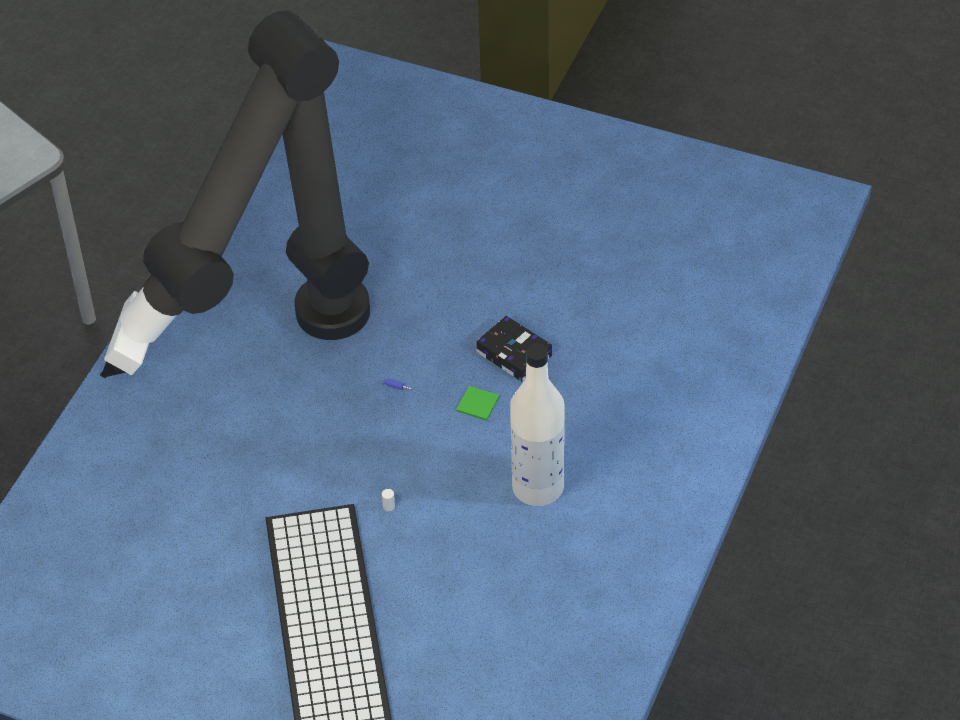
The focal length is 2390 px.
Q: If you measured straight from the box seen at (509, 346) to the point at (75, 624) with a ruler, what would you get?
A: 0.8 meters
Q: depth of the bottle seen at (537, 434)
A: 3.3 meters
Q: The tile seen at (477, 403) is how far from the camera?
A: 3.6 meters
Q: what is distance of the point at (328, 713) to the camera
A: 3.2 meters
Q: Let me know the depth of the cap seen at (388, 500).
A: 3.5 meters
Q: Which of the point at (112, 306) and the box seen at (509, 346) is the camera farther from?
A: The point at (112, 306)
